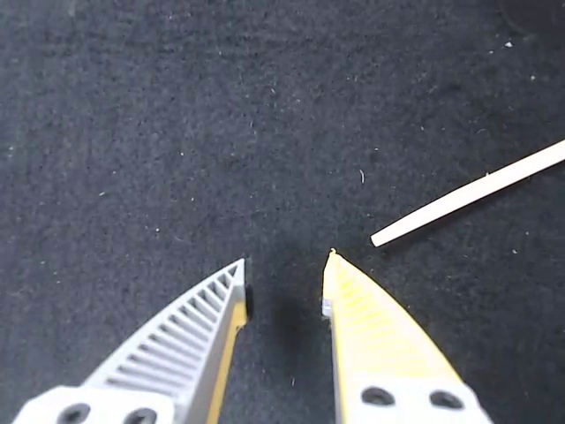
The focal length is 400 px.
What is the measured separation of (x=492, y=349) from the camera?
0.428 feet

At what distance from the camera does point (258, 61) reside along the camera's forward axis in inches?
5.94

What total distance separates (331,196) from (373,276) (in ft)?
0.100

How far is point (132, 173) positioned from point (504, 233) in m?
0.131

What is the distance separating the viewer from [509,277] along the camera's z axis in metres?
0.133

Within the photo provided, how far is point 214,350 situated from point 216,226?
0.057 meters

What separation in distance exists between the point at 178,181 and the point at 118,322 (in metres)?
0.053

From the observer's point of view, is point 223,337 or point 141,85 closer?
point 223,337

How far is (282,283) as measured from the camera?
0.450 feet

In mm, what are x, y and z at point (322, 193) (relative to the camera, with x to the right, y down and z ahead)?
(18, -5, 141)

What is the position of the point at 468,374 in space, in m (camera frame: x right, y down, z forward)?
(0.063, 0.054, 0.130)

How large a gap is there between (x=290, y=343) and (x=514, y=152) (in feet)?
0.331

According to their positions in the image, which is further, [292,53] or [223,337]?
[292,53]

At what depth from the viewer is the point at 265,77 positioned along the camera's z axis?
0.150 meters

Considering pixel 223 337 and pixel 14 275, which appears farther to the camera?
pixel 14 275

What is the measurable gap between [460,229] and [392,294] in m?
0.032

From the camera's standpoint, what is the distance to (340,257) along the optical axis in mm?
131

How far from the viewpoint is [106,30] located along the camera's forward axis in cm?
15.7

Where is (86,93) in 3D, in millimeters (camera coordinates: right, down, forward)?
(-70, -43, 153)

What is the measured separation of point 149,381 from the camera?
0.259ft

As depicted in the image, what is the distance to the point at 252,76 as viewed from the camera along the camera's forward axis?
0.492 feet
